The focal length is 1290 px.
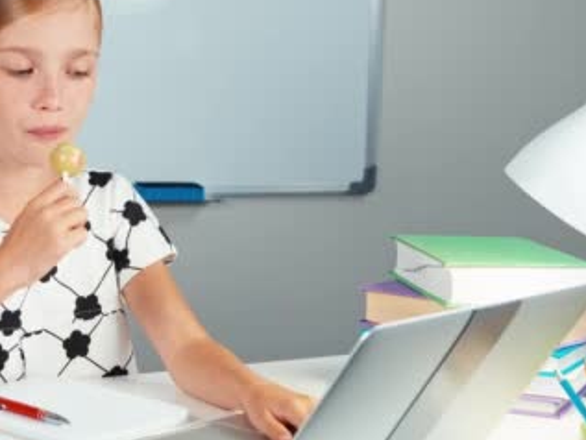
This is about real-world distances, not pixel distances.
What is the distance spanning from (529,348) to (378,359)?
235 millimetres

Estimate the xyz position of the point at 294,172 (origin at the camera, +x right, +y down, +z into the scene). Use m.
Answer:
(0.00, -0.10, 2.83)

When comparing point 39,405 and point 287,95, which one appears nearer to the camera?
point 39,405

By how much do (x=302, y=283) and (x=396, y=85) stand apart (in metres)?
0.49

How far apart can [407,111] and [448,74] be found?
13 centimetres

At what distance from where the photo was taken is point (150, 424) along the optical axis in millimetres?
1107

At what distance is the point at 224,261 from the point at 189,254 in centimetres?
9

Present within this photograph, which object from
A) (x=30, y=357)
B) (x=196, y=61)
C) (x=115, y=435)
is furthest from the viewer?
(x=196, y=61)

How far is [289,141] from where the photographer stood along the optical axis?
9.22 feet

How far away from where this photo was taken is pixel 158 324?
1.41m

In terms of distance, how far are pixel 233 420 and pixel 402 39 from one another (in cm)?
188

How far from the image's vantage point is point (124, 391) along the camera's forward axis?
1.26 metres

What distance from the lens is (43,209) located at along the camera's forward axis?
1140 mm

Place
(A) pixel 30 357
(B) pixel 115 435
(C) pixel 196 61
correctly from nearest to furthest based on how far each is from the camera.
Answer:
(B) pixel 115 435 < (A) pixel 30 357 < (C) pixel 196 61

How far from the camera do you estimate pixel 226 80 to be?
2721mm

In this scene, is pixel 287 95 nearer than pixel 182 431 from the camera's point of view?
No

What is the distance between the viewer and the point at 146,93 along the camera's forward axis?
2636mm

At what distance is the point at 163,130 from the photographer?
266cm

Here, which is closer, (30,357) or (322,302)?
(30,357)

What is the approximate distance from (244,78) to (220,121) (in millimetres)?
106

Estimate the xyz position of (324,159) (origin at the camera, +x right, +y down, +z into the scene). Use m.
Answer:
(0.07, -0.13, 2.85)

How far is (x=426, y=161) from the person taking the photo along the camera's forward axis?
296cm

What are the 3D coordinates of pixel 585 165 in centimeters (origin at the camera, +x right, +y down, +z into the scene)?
(23, -4, 103)
